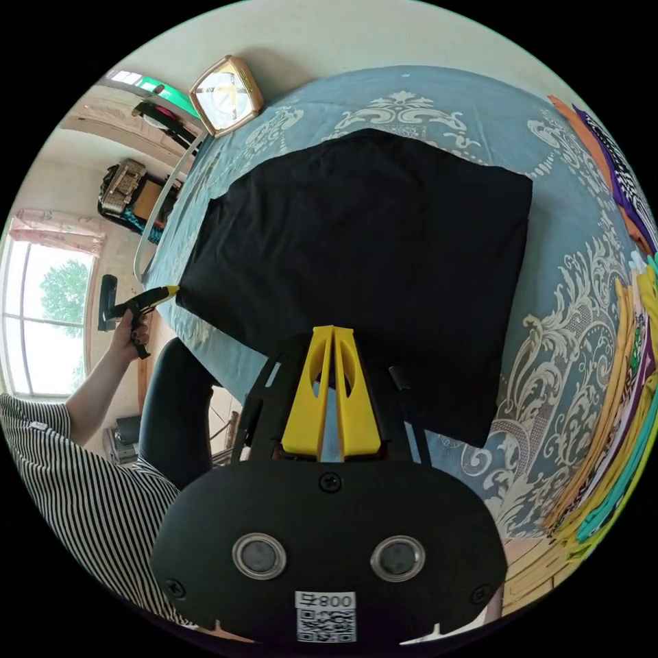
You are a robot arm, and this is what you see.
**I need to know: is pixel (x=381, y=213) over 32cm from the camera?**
no

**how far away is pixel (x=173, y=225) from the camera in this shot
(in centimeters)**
65.2

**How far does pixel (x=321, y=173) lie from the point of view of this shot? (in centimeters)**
28.2

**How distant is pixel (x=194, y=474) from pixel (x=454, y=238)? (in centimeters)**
72.7

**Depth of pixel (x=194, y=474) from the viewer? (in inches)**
13.9

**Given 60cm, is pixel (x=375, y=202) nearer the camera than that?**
yes

